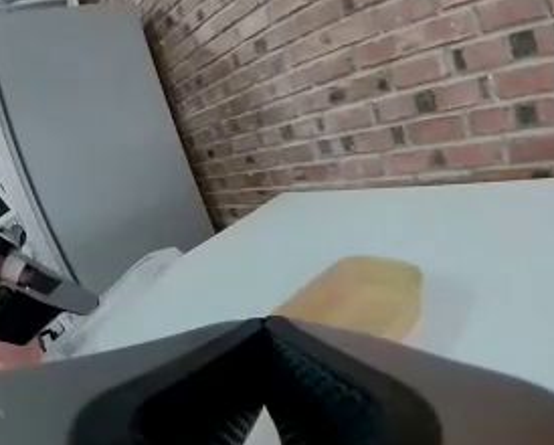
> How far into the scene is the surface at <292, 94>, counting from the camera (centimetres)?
69.8 cm, roughly.
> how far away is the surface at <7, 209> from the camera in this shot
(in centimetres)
Roughly 24.7 cm from the viewpoint.
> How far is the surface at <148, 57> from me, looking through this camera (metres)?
Its depth is about 0.885 m.
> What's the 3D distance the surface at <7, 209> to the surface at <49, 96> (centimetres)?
Around 64.5 cm, point to point.
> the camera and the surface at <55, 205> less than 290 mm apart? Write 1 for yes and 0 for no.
0
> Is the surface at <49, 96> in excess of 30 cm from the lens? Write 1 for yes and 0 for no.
1
